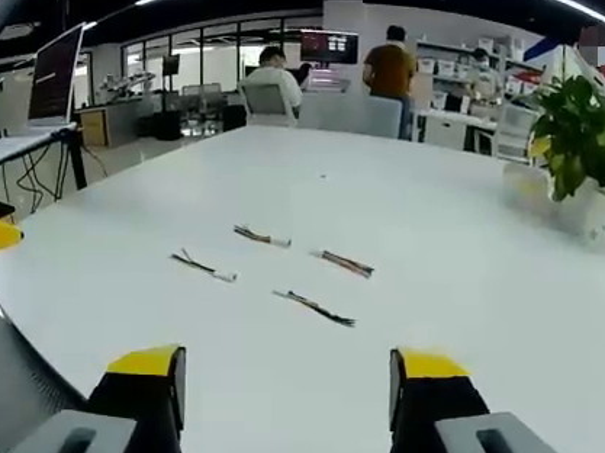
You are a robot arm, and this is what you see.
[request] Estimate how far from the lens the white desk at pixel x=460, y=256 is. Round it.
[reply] About 0.39m.
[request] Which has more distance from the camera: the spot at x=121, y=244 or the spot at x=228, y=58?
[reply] The spot at x=228, y=58.
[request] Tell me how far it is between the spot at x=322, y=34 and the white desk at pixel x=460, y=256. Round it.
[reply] About 3.30m.
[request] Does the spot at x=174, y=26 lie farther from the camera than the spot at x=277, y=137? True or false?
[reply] True.
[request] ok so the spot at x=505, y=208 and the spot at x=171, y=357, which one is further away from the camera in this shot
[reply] The spot at x=505, y=208.
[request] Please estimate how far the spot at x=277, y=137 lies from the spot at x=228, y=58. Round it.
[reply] About 5.72m.
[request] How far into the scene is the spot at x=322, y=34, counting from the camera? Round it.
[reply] About 2.90m.
